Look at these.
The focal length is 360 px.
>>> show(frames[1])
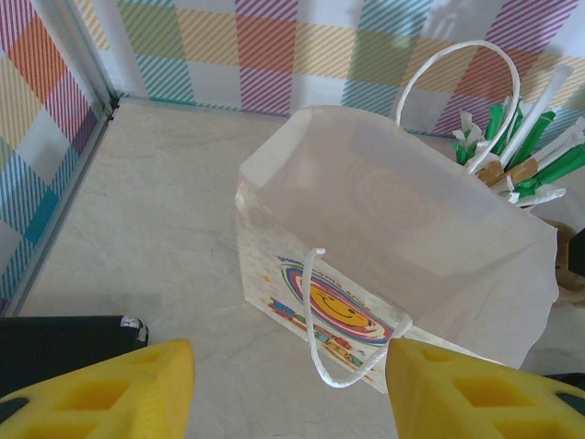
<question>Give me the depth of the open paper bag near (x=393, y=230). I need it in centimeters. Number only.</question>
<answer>38.5</answer>
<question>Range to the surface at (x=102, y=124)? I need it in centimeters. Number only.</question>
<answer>65.9</answer>
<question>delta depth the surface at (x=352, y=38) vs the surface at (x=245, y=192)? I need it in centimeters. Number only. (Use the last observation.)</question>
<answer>26.7</answer>
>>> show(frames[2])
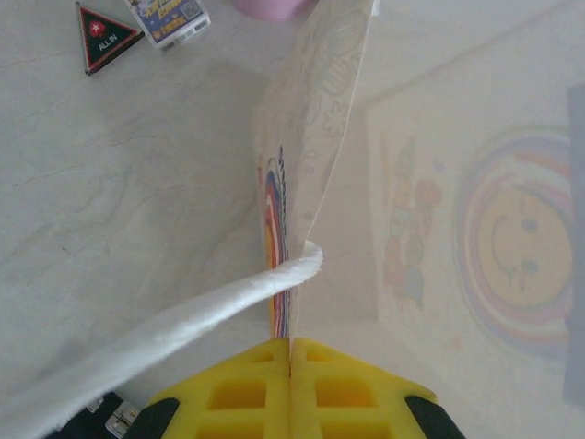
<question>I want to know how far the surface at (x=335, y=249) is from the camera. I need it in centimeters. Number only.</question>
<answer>36.3</answer>
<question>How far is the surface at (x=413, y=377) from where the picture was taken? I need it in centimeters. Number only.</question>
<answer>36.8</answer>
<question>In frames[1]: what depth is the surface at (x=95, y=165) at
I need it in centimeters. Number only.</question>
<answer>57.2</answer>
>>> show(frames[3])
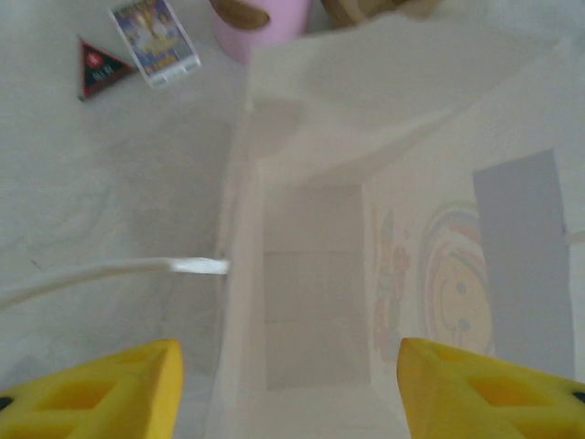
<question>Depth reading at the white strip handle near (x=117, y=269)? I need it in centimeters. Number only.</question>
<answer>36.4</answer>
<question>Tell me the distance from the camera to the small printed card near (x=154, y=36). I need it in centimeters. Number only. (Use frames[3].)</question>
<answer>37.0</answer>
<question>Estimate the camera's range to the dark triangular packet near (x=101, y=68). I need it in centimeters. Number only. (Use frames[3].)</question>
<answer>37.4</answer>
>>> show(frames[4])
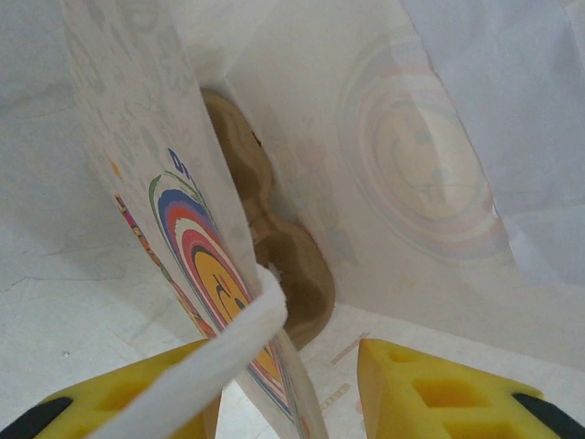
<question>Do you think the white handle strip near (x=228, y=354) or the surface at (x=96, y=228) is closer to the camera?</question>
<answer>white handle strip near (x=228, y=354)</answer>
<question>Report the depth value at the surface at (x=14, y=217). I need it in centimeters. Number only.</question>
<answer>24.3</answer>
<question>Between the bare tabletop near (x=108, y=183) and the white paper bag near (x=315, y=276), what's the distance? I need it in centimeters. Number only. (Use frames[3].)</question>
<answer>23.6</answer>
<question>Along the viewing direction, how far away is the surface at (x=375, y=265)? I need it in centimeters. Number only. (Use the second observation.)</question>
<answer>36.5</answer>
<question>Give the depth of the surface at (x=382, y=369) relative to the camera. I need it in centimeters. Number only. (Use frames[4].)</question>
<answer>7.2</answer>
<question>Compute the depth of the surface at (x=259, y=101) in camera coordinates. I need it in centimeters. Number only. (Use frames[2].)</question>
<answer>35.7</answer>
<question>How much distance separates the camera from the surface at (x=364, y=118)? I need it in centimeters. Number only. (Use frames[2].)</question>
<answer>36.0</answer>
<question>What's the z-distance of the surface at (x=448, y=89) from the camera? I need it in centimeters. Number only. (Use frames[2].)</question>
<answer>36.3</answer>
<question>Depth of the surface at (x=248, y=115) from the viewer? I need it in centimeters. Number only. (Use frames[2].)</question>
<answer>35.8</answer>
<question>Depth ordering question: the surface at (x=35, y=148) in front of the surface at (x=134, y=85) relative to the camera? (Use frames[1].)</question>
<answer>Yes.</answer>
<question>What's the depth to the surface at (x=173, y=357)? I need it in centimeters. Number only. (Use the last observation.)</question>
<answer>7.9</answer>
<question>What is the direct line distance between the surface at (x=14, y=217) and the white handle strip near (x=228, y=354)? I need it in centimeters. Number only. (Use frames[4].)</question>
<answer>25.5</answer>
